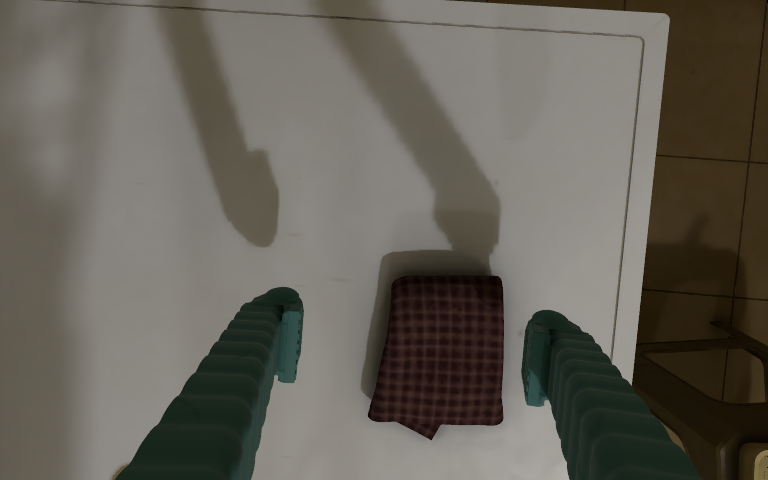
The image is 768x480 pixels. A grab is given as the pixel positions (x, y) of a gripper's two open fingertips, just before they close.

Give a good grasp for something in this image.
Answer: [[383, 320], [505, 334]]

